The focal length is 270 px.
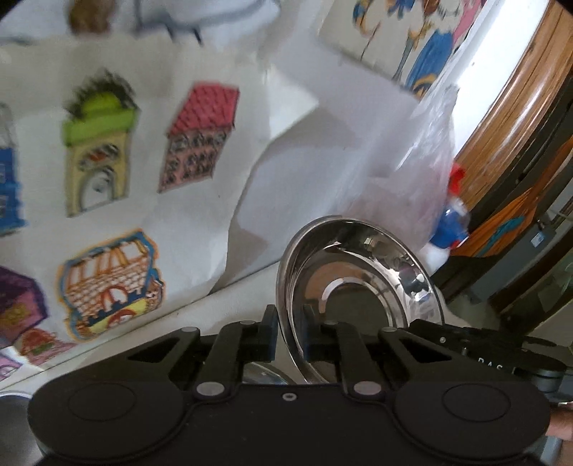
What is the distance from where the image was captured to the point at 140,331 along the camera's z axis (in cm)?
20.2

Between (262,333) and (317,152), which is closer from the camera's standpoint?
(262,333)

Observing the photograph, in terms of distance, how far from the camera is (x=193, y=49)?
7.9cm

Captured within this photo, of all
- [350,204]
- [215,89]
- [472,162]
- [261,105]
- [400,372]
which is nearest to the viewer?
[400,372]

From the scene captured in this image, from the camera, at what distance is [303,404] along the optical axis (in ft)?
0.180

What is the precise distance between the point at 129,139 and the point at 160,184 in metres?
0.036

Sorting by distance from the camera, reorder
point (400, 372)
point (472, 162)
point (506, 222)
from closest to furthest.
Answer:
point (400, 372)
point (472, 162)
point (506, 222)

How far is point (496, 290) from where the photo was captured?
1532 millimetres

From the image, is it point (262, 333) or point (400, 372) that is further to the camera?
point (262, 333)

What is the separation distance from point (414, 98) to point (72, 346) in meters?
0.408

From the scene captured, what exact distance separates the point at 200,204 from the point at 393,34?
18.7 centimetres

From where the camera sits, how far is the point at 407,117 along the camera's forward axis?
0.270 meters

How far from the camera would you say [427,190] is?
0.244 m

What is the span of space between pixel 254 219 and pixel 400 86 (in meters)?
0.190

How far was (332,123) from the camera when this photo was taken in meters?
0.190

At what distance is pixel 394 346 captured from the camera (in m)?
0.080

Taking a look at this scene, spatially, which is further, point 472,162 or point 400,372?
point 472,162

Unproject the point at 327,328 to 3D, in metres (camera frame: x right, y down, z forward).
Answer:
(0.016, 0.032, 0.104)

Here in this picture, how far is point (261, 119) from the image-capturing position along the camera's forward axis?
134 millimetres

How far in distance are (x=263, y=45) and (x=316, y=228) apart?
0.127 m

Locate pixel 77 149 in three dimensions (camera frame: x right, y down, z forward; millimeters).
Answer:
(-83, -39, 76)

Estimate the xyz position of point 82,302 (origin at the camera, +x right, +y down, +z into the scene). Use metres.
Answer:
(-0.132, 0.035, 0.132)

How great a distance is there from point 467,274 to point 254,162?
1.186 meters
